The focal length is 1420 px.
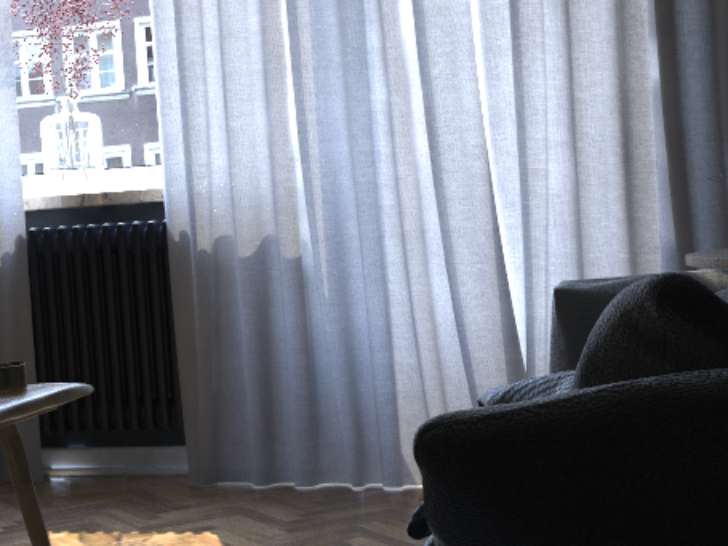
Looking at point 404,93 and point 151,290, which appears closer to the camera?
point 404,93

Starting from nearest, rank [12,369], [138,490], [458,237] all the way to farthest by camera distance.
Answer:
[12,369]
[458,237]
[138,490]

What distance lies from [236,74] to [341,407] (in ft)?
3.06

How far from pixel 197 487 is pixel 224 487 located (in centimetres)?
8

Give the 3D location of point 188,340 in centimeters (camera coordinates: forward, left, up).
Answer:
(393, 49, -19)

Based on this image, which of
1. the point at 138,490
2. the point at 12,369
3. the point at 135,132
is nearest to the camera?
the point at 12,369

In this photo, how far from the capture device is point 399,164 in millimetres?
3674

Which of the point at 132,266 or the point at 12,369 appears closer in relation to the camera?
the point at 12,369

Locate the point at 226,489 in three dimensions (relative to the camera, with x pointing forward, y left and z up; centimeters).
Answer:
(386, 38, -59)

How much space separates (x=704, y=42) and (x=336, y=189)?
99 cm

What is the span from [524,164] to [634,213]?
30 cm

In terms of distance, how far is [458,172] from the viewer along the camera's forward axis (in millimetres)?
3653

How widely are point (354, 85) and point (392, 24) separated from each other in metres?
0.18

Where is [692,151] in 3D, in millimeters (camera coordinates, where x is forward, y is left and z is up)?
(3551, -801, 297)

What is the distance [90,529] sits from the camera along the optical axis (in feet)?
11.3

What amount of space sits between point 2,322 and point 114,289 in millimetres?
340

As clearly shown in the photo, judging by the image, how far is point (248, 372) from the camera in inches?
151

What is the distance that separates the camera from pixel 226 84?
3.81 metres

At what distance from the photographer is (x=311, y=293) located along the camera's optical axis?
151 inches

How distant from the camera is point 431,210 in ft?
12.2

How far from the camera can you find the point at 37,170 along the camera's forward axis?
4.42 metres

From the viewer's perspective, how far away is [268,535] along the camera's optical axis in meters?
3.28

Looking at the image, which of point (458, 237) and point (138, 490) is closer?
point (458, 237)
